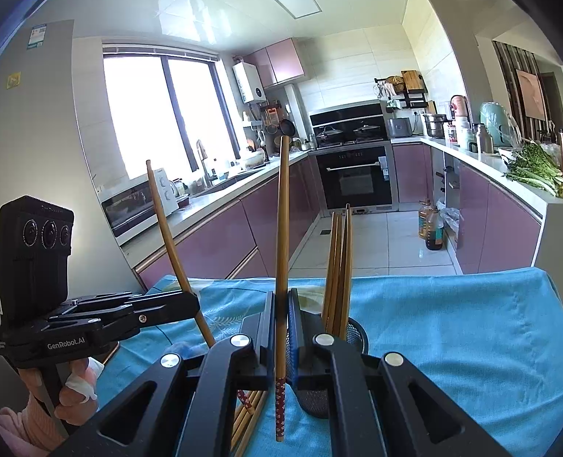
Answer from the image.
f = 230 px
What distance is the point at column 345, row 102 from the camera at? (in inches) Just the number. 91
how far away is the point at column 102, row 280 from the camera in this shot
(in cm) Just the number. 45
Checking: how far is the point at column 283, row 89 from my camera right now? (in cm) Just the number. 247
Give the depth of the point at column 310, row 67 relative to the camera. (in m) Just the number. 2.26
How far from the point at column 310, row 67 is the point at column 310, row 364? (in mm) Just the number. 3025
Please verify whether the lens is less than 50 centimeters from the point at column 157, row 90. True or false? false
